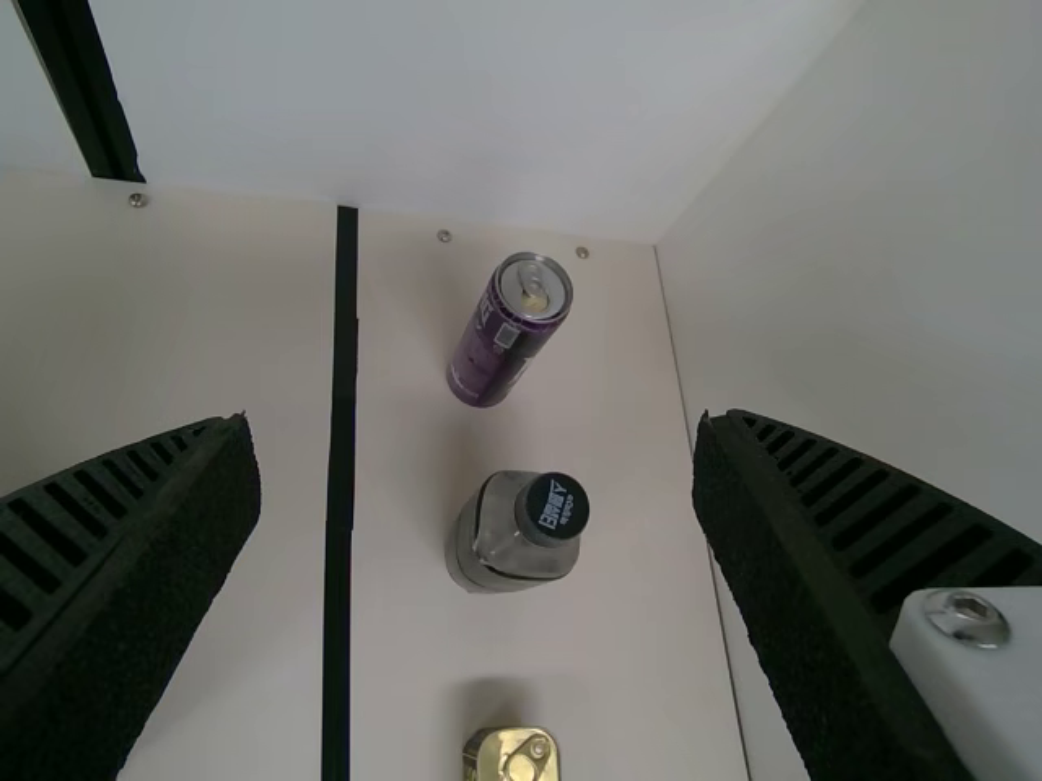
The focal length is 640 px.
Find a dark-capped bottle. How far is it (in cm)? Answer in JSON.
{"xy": [520, 534], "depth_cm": 36.6}
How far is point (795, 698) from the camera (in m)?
0.076
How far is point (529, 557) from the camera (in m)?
0.371
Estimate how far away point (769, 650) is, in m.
0.084
